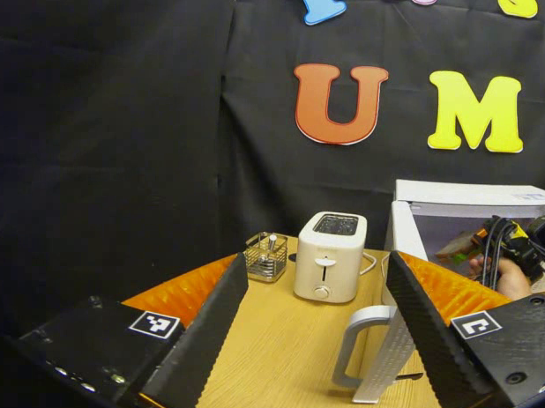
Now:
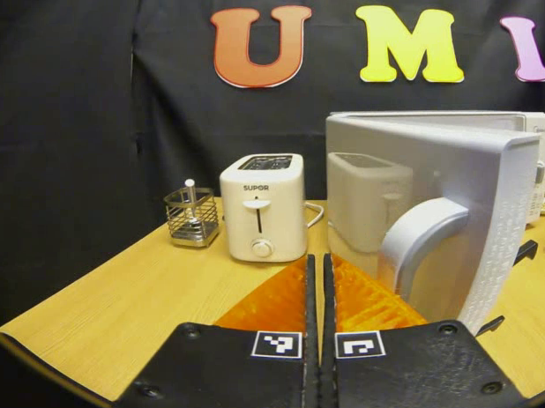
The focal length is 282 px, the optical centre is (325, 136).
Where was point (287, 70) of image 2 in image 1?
[361, 131]
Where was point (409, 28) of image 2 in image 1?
[478, 96]
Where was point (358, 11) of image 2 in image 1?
[432, 76]
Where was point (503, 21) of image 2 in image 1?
out of view
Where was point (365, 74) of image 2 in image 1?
[432, 141]
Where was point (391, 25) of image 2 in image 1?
[461, 93]
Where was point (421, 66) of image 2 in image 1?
[484, 135]
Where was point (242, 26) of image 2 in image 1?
[324, 83]
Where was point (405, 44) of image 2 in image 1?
[472, 113]
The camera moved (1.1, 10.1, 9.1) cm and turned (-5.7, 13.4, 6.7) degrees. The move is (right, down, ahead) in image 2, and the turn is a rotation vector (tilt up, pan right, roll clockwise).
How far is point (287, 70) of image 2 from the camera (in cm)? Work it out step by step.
Same point in image 1: (361, 131)
Lens distortion: too large to triangulate
Estimated depth ≈ 78.1 cm
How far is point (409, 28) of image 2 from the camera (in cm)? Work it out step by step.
Same point in image 1: (478, 96)
Lens distortion: too large to triangulate
Estimated depth ≈ 80.2 cm
